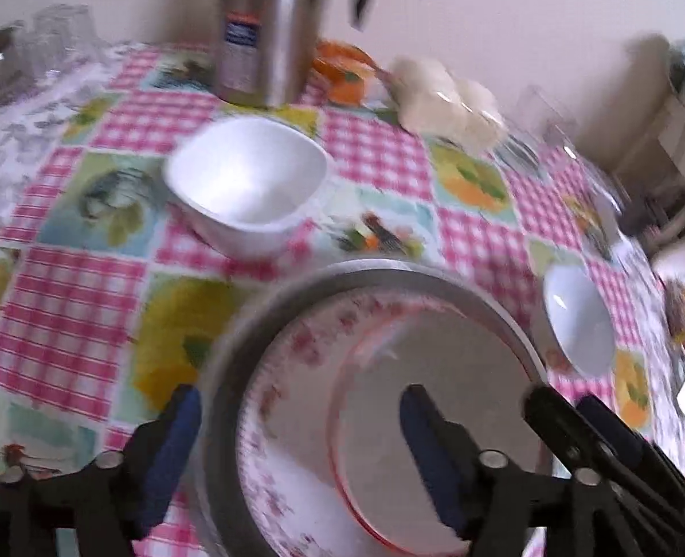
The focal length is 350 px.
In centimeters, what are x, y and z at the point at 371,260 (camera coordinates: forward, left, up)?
(21.7, -1.8, 1.1)

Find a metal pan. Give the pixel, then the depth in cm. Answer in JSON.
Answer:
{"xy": [219, 364], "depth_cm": 16.1}

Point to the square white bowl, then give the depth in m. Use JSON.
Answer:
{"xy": [248, 186], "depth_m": 0.287}

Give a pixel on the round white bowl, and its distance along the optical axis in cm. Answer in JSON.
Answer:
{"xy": [580, 324], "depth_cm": 30.5}

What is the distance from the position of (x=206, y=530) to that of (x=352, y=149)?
35.6 cm

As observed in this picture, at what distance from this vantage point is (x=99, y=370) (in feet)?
0.622

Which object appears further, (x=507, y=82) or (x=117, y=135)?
(x=507, y=82)

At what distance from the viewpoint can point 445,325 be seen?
16.6 cm

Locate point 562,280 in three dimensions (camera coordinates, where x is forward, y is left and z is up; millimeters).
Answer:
(298, -218, 1)

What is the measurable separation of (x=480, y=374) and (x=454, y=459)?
9.8 centimetres

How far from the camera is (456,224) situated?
34.9 cm

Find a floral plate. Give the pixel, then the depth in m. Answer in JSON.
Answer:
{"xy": [294, 485], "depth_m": 0.161}

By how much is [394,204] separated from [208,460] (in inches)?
10.88

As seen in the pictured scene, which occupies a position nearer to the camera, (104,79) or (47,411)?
(47,411)

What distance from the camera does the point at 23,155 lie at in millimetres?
253

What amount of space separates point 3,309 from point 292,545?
273 mm

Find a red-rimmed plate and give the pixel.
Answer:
(376, 421)

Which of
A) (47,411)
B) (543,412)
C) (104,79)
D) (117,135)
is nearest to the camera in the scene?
(543,412)

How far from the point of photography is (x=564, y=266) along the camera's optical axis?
292 mm

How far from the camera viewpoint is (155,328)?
0.217m

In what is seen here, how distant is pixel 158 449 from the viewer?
6.7 cm

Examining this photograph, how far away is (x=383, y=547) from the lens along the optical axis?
0.498 ft
